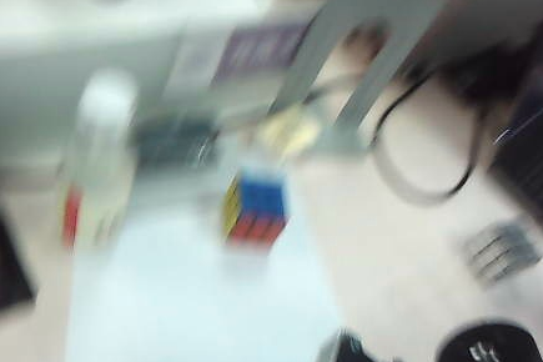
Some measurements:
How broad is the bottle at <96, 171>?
6.1 centimeters
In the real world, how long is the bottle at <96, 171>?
17.8 centimeters
